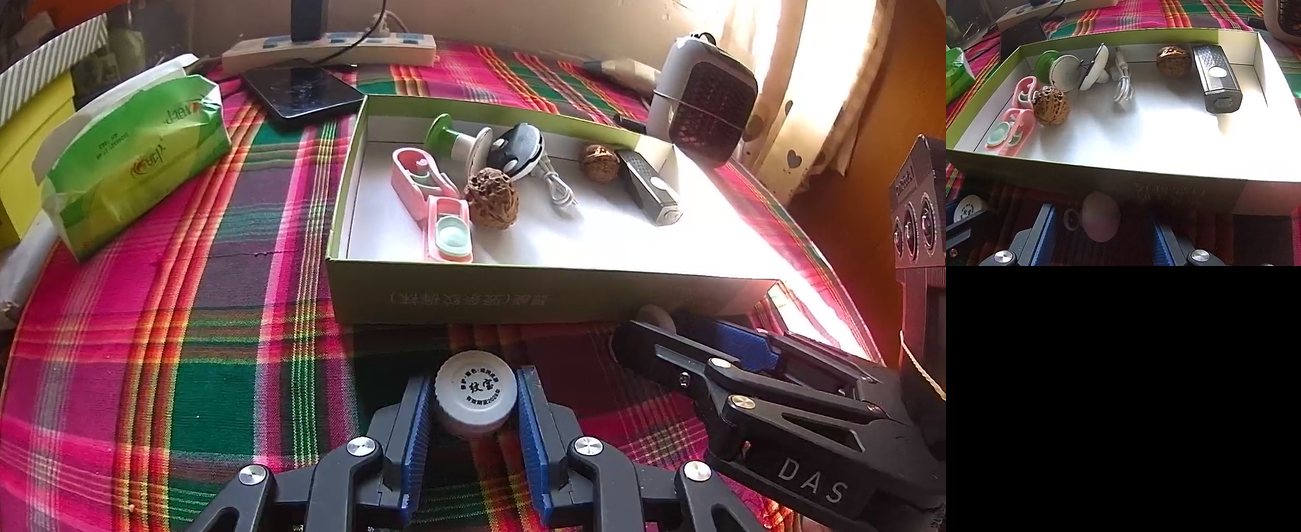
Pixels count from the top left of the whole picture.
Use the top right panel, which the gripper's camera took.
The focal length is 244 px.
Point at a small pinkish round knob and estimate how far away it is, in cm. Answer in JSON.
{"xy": [1101, 217], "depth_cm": 11.3}
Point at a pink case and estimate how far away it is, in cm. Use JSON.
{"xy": [1013, 133], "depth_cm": 17.3}
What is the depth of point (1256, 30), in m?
0.223
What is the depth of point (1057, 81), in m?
0.203
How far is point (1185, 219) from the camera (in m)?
0.121
